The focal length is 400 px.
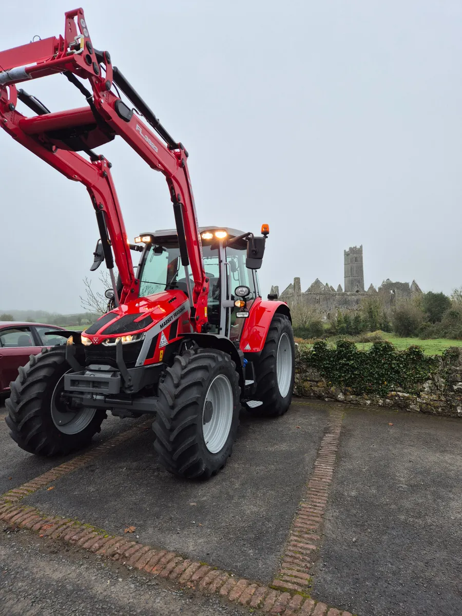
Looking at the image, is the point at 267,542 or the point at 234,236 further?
the point at 234,236

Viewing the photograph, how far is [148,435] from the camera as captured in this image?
5.02m

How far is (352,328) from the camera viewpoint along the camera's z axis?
16.1 metres

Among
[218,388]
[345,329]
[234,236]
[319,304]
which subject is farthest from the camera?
[319,304]

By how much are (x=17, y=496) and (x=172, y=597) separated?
196 cm

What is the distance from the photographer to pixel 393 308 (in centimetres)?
1655

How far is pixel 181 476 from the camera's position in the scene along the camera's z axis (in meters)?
3.49

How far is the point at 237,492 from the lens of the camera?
11.5 feet

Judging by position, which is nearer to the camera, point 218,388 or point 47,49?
point 47,49

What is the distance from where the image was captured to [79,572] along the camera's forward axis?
8.13 feet

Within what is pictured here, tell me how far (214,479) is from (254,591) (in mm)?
1450

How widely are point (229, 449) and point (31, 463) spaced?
6.89ft

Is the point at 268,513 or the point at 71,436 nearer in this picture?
the point at 268,513

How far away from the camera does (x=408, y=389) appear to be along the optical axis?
20.0ft

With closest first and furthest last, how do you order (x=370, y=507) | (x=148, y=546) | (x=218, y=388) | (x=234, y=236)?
1. (x=148, y=546)
2. (x=370, y=507)
3. (x=218, y=388)
4. (x=234, y=236)

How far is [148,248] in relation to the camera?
16.6 feet

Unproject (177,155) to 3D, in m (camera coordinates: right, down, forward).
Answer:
(-0.54, -1.56, 4.05)

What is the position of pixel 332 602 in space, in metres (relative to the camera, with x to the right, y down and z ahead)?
(0.57, 1.64, 2.21)

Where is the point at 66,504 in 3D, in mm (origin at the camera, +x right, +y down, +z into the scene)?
(-1369, 1639, 3309)

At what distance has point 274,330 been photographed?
5547 millimetres

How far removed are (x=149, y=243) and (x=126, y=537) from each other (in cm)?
331

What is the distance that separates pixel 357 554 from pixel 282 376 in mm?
3532

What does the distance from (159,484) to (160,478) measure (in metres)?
0.12
